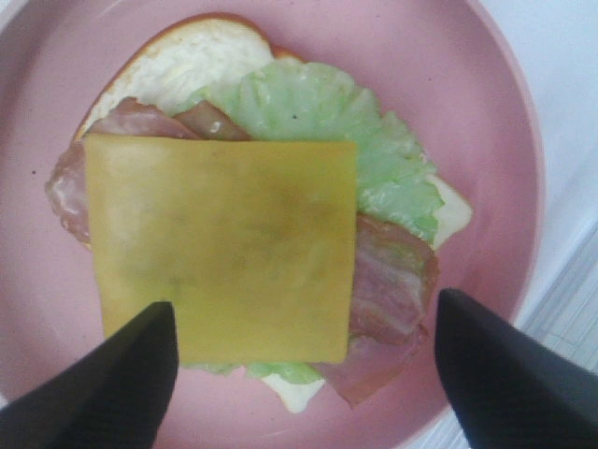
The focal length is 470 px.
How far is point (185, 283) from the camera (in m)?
0.150
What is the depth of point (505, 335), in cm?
9.3
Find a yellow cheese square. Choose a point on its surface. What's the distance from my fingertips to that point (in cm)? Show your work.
Where the fingertips would meet: at (299, 329), depth ≈ 12.0 cm
Yellow cheese square: at (234, 231), depth ≈ 14.9 cm
Ahead = object depth - fingertip depth = 14.9 - 12.0 = 2.9 cm
Right of the fingertips ≈ -2.1 cm
Down from the fingertips ≈ -2.4 cm
Total distance = √(ahead² + right² + down²) = √(2.9² + (-2.1)² + (-2.4)²) = 4.3 cm
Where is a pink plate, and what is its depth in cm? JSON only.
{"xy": [439, 65], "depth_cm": 18.2}
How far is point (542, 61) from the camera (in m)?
0.202
